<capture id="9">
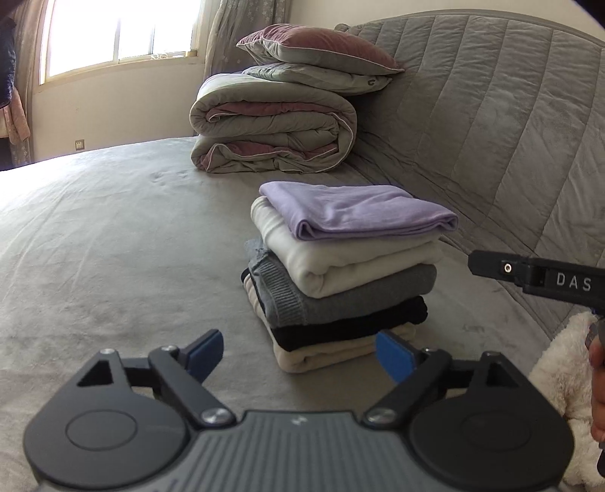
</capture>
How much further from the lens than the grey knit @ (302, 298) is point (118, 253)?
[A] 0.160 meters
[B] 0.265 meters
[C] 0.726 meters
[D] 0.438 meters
A
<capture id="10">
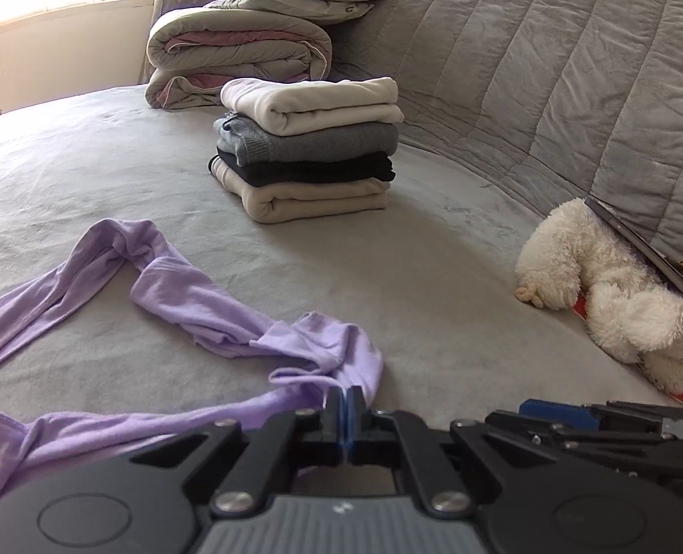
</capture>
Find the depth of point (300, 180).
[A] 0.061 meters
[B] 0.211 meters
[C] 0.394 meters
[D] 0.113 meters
C
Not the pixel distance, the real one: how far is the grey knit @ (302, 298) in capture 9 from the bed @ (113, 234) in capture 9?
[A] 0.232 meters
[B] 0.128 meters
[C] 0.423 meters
C
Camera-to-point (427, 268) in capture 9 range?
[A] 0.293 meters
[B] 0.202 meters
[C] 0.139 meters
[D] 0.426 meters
A
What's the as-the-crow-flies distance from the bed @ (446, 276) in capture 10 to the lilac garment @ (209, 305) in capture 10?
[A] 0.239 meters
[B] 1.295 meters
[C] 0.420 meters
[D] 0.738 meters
A
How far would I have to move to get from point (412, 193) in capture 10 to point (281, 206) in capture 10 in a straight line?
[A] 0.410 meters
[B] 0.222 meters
B
